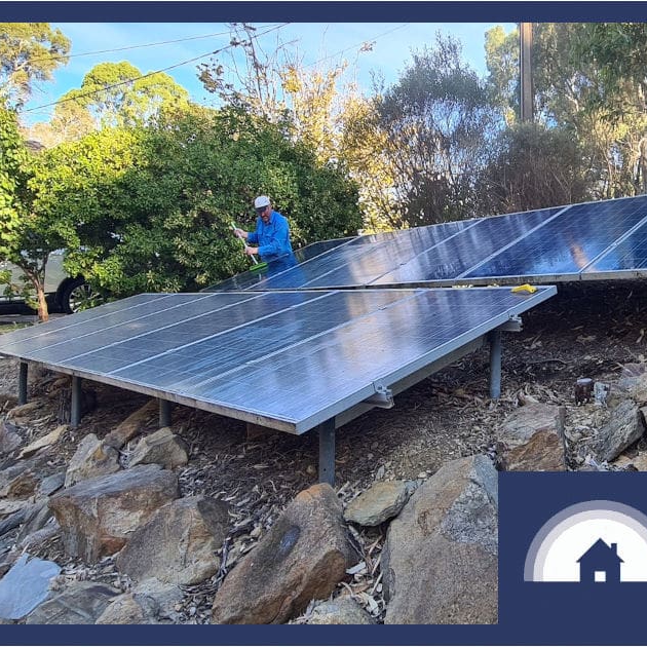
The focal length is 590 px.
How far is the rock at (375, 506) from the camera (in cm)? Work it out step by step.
Edges: (351, 523), (411, 481)
Physical size ≈ 40.5 cm
Size in pixels = √((411 − 351)² + (523 − 481)²) = 73 px
Depth = focal length × physical size / size in pixels = 590 × 40.5 / 73 = 327.3 cm
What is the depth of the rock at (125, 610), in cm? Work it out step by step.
Edges: (95, 620), (157, 619)
Physical size ≈ 29.5 cm
Size in pixels = √((157 − 95)² + (620 − 619)²) = 62 px
Depth = focal length × physical size / size in pixels = 590 × 29.5 / 62 = 280.7 cm
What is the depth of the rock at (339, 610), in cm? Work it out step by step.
Edges: (304, 622), (375, 622)
Physical size ≈ 32.2 cm
Size in pixels = 375 − 304 = 71 px
Depth = focal length × physical size / size in pixels = 590 × 32.2 / 71 = 267.6 cm
